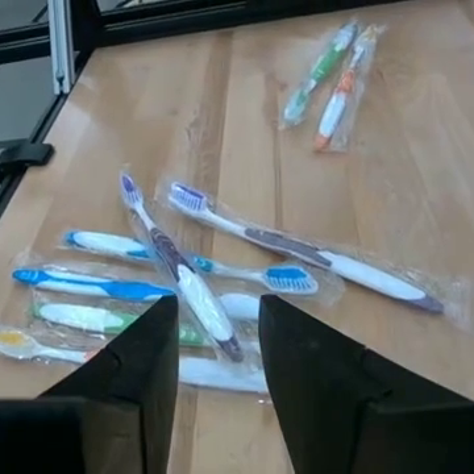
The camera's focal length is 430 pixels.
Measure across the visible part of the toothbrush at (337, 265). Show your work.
True size ≈ 18.3 cm
Edges: (169, 193), (441, 311)
Apparent size = √((441 − 169)² + (311 − 193)²) = 296 px
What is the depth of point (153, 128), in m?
0.399
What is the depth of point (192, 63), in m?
0.469
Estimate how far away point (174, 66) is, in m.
0.474
